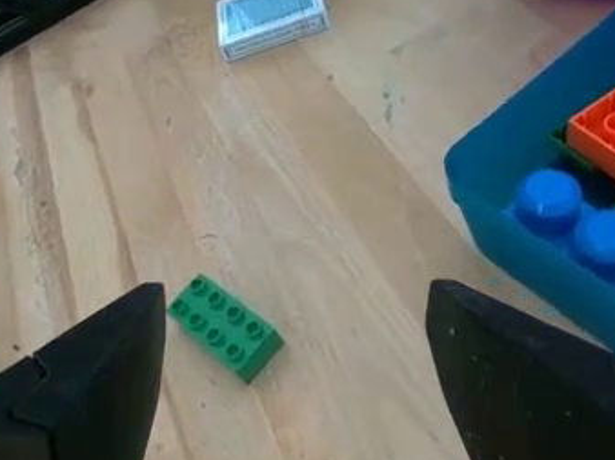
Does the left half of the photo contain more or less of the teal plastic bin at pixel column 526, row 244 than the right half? Less.
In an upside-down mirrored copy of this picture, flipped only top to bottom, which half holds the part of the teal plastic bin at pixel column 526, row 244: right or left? Right.
